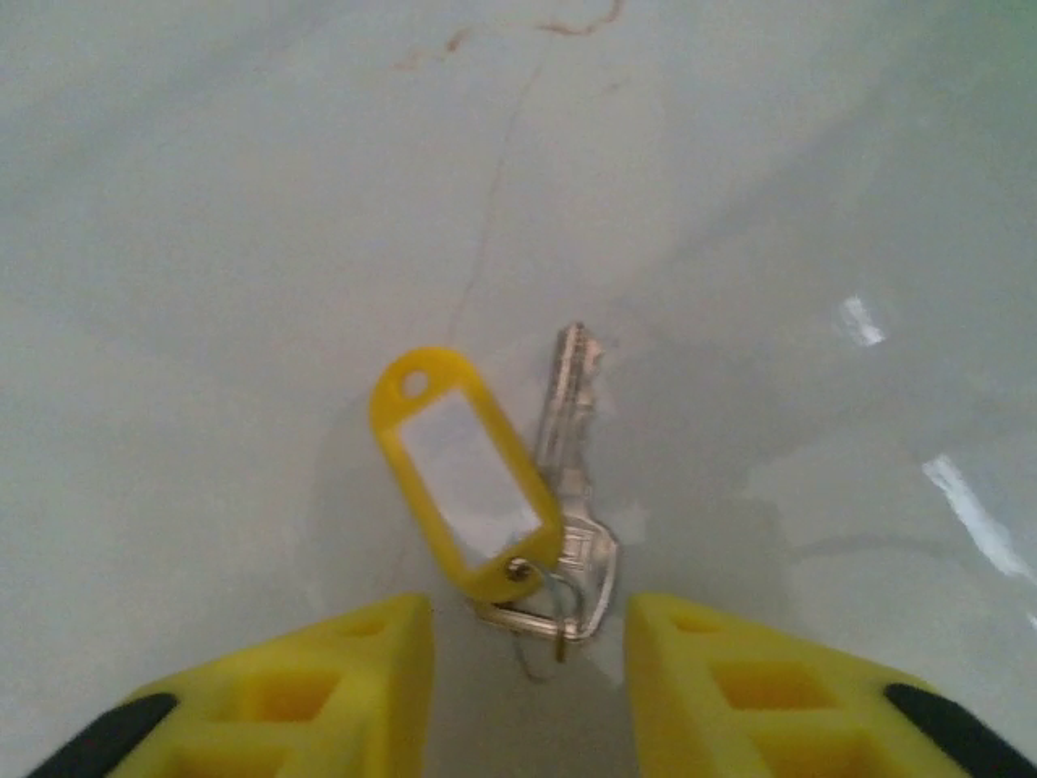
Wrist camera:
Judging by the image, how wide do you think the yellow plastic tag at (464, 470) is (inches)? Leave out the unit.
0.9
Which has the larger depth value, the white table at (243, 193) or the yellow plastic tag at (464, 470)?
white table
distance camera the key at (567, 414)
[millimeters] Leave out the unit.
111
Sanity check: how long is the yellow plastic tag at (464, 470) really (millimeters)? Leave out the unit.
49
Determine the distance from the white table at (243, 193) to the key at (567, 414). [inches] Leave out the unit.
3.6
